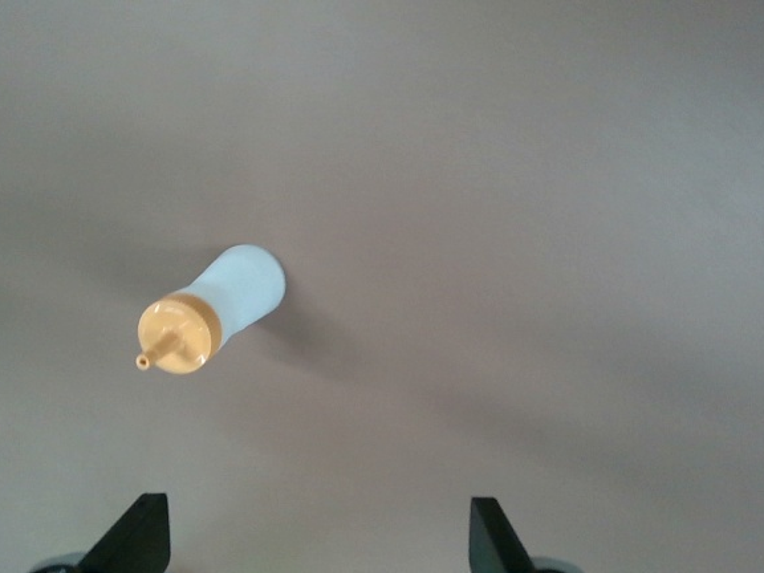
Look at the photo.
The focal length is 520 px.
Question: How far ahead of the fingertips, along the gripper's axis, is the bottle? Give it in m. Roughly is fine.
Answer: 0.18

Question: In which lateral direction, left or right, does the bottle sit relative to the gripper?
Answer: left

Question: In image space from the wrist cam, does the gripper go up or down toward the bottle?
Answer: up

